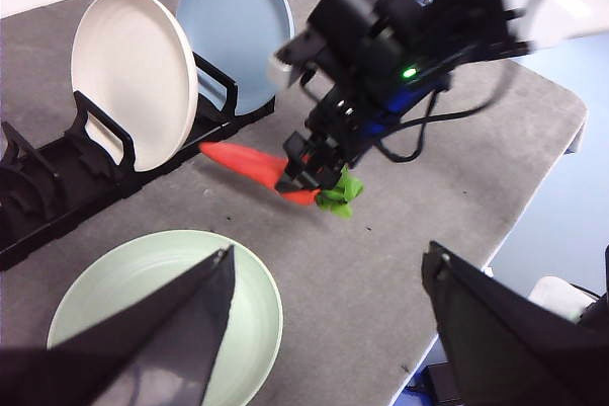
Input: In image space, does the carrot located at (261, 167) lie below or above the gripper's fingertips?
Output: above
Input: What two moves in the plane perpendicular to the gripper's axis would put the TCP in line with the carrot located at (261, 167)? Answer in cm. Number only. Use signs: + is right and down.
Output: (-7.9, 11.3)
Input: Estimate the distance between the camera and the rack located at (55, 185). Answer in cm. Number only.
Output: 45.6
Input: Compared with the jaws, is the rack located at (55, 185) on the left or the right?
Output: left
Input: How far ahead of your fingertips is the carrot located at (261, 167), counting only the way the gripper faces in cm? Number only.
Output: 37.4
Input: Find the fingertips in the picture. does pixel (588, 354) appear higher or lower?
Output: lower
